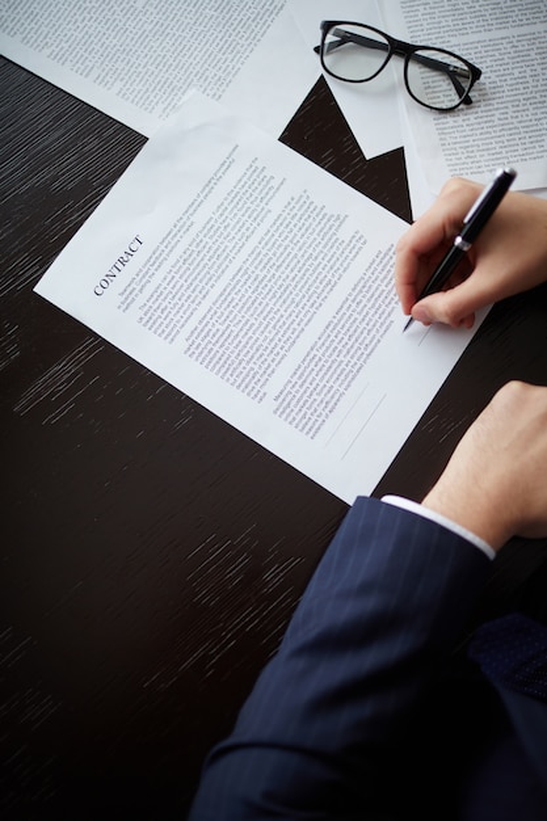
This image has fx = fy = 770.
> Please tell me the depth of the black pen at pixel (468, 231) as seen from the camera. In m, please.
0.542m
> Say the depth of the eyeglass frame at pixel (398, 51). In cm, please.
61.1cm
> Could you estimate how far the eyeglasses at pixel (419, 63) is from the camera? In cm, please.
61.4cm
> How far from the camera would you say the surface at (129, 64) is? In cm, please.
62.7cm
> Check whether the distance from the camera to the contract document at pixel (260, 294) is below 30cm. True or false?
false
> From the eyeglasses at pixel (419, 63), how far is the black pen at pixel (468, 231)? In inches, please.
6.6in
